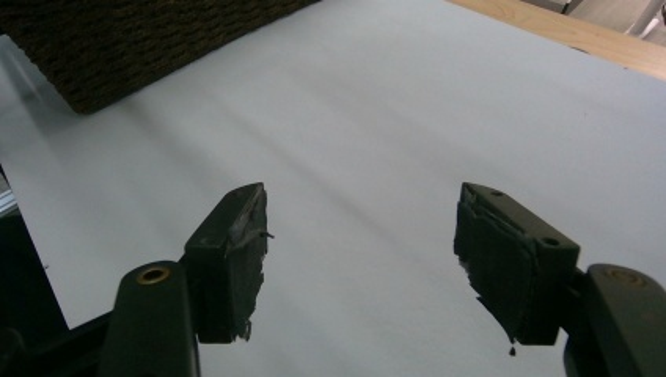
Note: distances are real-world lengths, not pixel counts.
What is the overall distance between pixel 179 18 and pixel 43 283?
0.266m

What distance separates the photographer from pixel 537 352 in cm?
20.0

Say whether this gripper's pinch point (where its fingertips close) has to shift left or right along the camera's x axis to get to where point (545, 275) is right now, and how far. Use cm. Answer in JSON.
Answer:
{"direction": "right", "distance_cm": 3.4}

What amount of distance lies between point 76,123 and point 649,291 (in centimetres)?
42.1

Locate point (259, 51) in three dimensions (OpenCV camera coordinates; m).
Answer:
(-0.083, -0.156, 0.388)

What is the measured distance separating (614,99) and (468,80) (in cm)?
13.1

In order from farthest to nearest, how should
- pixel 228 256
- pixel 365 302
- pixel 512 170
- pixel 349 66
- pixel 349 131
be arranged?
pixel 349 66 > pixel 349 131 > pixel 512 170 > pixel 365 302 > pixel 228 256

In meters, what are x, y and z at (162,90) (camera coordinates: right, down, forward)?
(-0.178, -0.103, 0.357)

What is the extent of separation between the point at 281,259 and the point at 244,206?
0.541 ft

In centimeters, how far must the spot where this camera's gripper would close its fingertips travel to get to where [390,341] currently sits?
13.3

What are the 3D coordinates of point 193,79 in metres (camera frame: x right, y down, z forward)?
(-0.148, -0.117, 0.365)

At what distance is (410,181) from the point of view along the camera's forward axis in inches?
10.85

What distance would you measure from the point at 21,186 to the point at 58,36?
132mm

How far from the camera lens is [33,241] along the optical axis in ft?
0.860

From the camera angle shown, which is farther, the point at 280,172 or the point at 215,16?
the point at 215,16

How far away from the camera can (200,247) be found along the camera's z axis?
68mm

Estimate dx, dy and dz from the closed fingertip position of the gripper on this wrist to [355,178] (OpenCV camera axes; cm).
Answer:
(1.0, -1.5, 16.8)

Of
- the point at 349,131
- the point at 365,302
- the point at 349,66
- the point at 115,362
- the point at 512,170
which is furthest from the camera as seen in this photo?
the point at 349,66

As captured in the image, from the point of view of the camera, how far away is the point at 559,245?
0.221ft

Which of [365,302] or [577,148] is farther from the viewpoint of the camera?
[577,148]

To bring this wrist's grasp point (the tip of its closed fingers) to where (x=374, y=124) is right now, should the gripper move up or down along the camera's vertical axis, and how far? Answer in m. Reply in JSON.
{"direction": "up", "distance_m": 0.064}

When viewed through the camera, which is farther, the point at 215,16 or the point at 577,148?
the point at 215,16

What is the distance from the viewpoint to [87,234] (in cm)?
26.3

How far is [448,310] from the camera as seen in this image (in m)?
0.217

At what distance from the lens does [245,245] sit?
0.079 m

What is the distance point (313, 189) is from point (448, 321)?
0.136m

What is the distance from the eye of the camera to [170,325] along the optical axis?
0.055 meters
